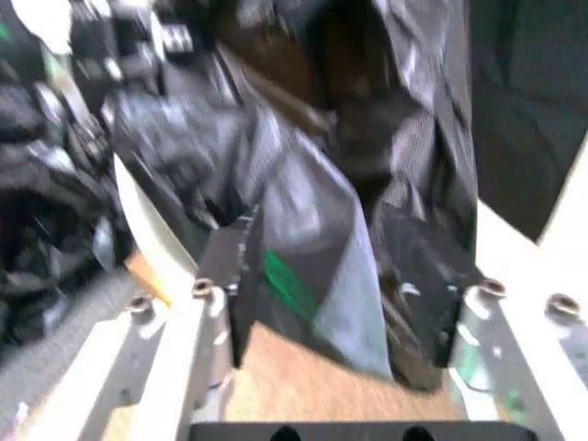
What distance is the point at (30, 244) from the camera at, in cm?
Roughly 69 centimetres
Could you estimate how far the point at (81, 276) is from the camera, in cm?
Roughly 71 centimetres
Where along the depth axis is the point at (43, 227), counting from the camera, in cm?
Roughly 71 centimetres
What's the distance to the point at (259, 410) from the camera position, in cm?
Roughly 51 centimetres
From where the camera stands, is the point at (269, 366) or the point at (512, 138) closer?
The point at (512, 138)
Tell me the distance from the camera to the point at (43, 240). (in cm)
Roughly 70 centimetres
